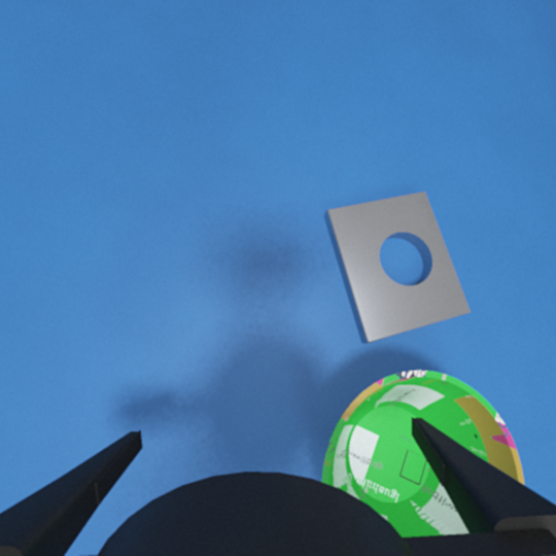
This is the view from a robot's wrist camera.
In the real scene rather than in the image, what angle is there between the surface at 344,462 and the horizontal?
56 degrees

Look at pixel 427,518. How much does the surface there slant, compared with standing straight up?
33 degrees

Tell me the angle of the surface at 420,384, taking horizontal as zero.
64 degrees

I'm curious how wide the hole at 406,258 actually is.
3.3 centimetres

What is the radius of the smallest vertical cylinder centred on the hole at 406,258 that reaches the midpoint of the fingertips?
11.0 centimetres

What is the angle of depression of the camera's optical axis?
77 degrees

